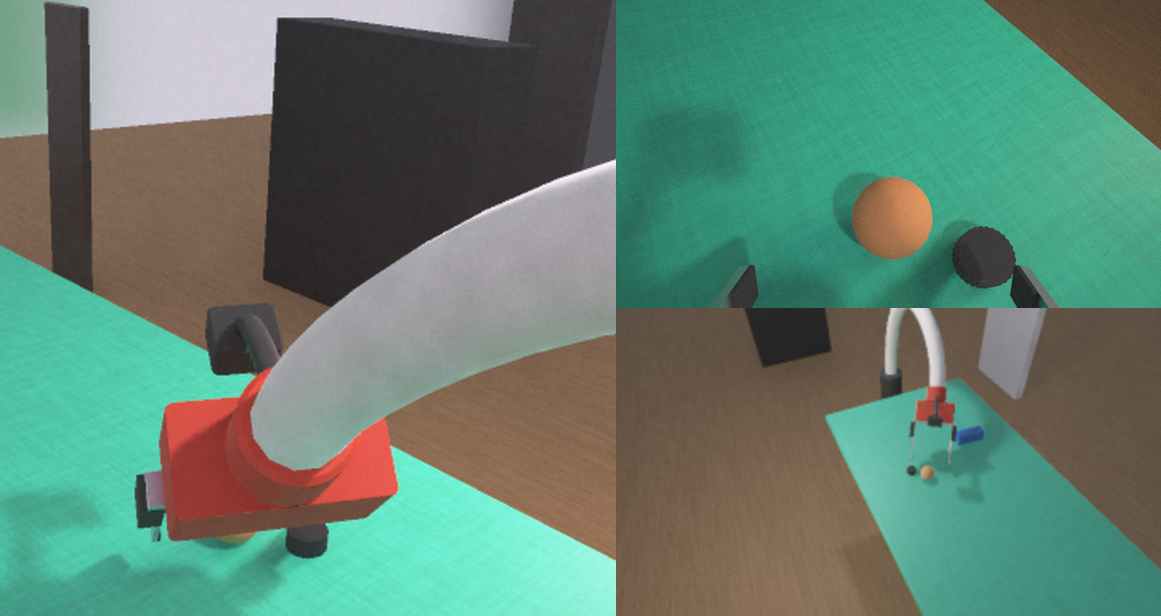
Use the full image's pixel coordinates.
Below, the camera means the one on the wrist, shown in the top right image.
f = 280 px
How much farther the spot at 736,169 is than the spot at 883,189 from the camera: 4.1 cm.
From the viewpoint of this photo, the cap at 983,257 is 14.1 cm away.
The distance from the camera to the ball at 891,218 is 12.3 cm.
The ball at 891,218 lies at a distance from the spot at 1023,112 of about 14.0 cm.
